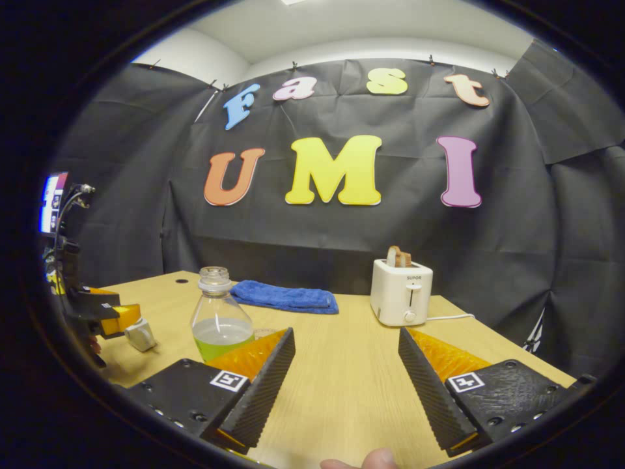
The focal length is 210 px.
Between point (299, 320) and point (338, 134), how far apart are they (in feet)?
2.26

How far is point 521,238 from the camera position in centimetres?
39.6

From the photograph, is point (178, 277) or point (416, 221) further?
point (178, 277)

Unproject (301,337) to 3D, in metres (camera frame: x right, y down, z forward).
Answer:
(-0.032, 0.237, 0.377)

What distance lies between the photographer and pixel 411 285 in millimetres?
374

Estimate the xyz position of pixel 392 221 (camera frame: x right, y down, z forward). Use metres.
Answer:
(0.238, -0.045, 0.590)

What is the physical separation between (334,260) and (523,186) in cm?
71.2

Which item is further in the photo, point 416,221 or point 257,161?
point 257,161

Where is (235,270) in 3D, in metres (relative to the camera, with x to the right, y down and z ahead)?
(-0.306, 0.155, 0.763)

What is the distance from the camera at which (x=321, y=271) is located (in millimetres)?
667

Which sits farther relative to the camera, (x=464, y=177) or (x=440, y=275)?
(x=440, y=275)

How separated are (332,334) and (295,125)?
82.5 cm

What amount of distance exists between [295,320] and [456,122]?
2.958 ft

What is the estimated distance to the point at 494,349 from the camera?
0.684ft

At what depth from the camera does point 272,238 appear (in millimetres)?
711

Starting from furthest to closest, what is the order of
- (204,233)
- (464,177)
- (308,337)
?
(204,233) → (464,177) → (308,337)

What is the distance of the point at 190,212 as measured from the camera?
0.86 metres

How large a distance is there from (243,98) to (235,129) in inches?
11.90

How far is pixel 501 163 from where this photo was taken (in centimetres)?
43.0

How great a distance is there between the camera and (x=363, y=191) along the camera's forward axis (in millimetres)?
625

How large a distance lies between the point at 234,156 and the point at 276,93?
1.402 ft

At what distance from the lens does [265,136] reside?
78.1cm

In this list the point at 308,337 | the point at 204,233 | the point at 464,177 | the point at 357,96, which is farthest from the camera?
the point at 204,233
